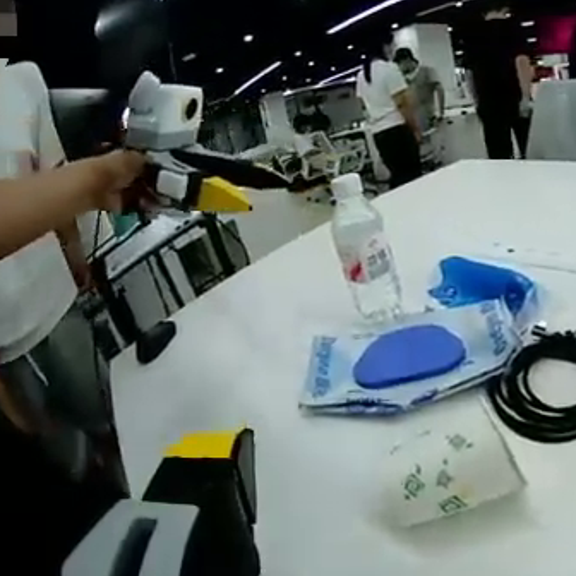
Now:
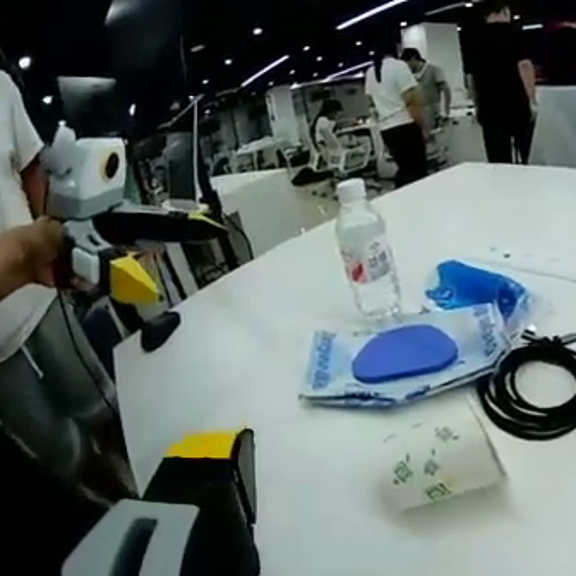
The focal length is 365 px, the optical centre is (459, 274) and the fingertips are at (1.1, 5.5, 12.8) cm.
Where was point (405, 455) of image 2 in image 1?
[415, 466]
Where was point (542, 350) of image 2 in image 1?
[555, 346]
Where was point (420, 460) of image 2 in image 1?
[432, 471]
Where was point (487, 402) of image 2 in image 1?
[499, 403]
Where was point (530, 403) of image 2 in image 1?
[545, 403]
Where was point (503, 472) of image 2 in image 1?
[522, 479]
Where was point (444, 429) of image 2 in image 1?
[456, 436]
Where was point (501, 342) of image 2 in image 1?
[511, 339]
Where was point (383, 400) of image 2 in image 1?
[387, 406]
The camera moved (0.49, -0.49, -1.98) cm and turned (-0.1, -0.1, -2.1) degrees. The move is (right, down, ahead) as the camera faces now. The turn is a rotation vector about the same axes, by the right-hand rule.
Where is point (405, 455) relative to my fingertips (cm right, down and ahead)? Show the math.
Same point in image 1: (415, 466)
Lens distortion: too large to triangulate
Depth by eye: about 22.5 cm
Right of the camera: about -3.7 cm
Down from the camera: about 12.3 cm
Offset = (right, down, depth) - fingertips = (-3.7, 12.3, 22.5) - (1.1, 5.5, 12.8) = (-4.8, 6.8, 9.7) cm
Between the fingers? no
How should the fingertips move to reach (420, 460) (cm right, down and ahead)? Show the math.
Same point in image 1: (432, 471)
Lens distortion: too large to triangulate
Depth by eye: about 22.0 cm
Right of the camera: about -2.5 cm
Down from the camera: about 12.4 cm
Offset = (right, down, depth) - fingertips = (-2.5, 12.4, 22.0) - (1.1, 5.5, 12.8) = (-3.6, 6.9, 9.2) cm
Between the fingers? no
